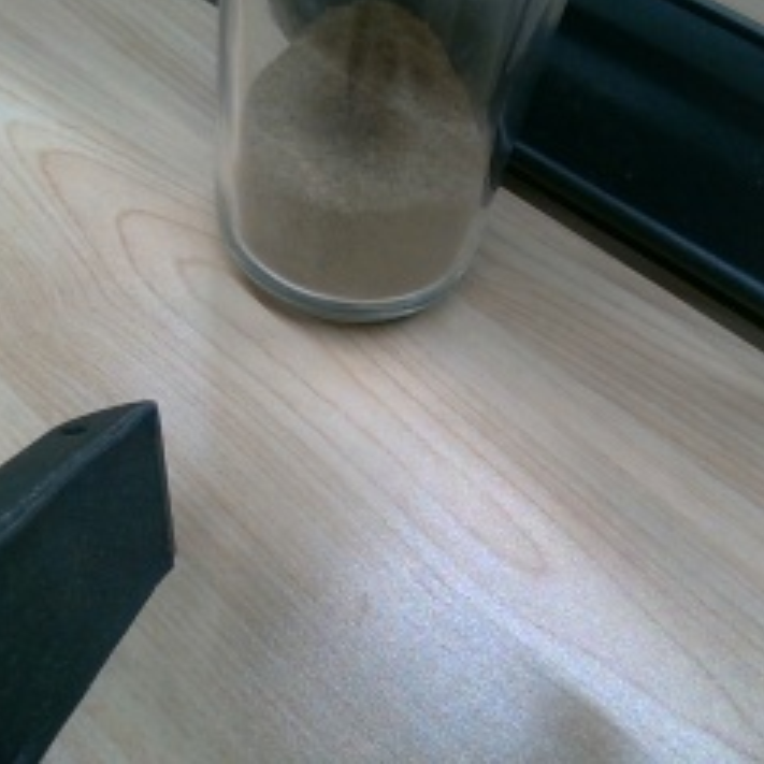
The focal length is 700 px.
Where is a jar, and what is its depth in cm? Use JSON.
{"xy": [372, 78], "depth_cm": 11.5}
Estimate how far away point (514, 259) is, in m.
0.189
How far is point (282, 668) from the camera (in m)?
0.106
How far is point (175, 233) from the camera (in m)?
0.164
